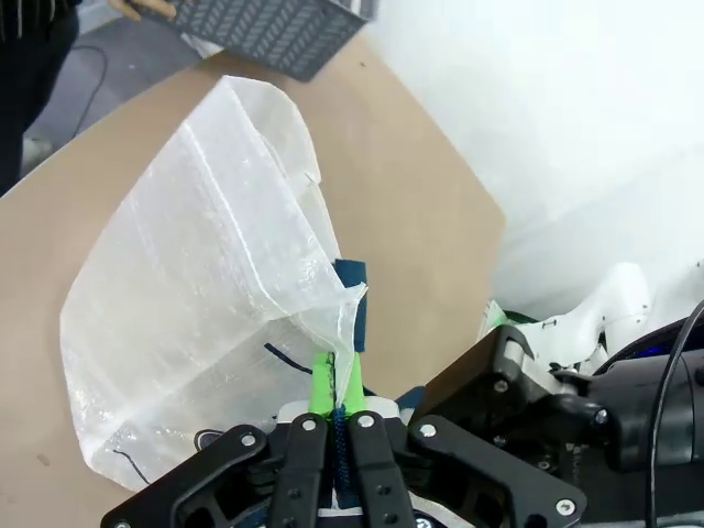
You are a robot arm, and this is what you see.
For my depth test, please say which of the surface at 490,140 and the surface at 288,494 is the farther object.
[A] the surface at 490,140 [B] the surface at 288,494

A

What's the distance to the surface at 472,100 from the camera position?
[A] 536 mm [B] 1929 mm [C] 1017 mm [D] 3661 mm

C

Is the surface at 388,191 or is the surface at 250,165 the farther one from the camera?
[A] the surface at 388,191 [B] the surface at 250,165

A

Which is further off, the surface at 73,196 or the surface at 348,387?
[A] the surface at 73,196 [B] the surface at 348,387

A

